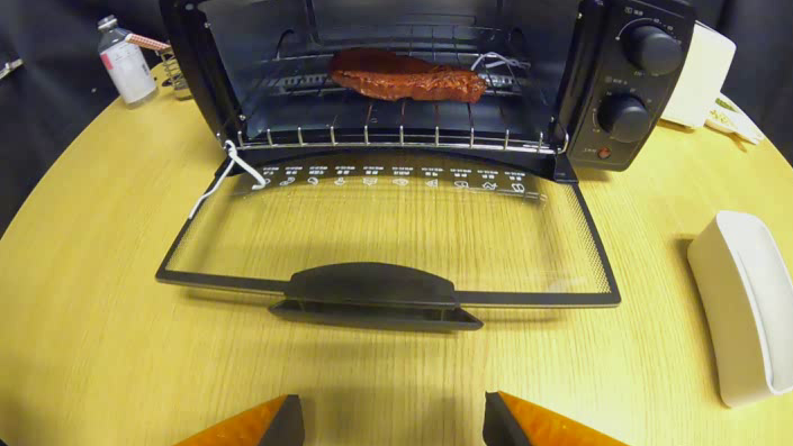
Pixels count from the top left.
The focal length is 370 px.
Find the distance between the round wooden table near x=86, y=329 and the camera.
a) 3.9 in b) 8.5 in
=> b
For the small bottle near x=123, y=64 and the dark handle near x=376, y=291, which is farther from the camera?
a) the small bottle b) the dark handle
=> a
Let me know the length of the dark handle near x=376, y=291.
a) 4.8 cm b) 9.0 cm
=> b
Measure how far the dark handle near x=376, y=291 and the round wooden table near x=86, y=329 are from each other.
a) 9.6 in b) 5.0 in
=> a
